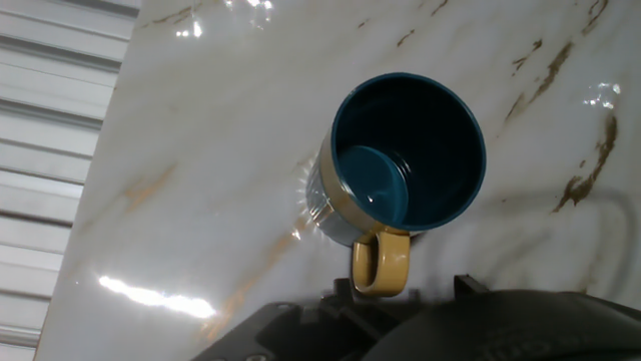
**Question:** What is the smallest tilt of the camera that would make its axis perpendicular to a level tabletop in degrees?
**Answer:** 18

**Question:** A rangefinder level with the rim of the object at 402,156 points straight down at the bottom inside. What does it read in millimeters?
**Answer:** 104

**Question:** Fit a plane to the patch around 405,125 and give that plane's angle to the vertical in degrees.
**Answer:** 3

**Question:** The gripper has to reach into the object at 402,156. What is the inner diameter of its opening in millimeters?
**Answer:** 78

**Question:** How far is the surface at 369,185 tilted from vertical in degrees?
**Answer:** 87

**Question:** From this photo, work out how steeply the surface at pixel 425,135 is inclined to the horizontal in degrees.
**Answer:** 86

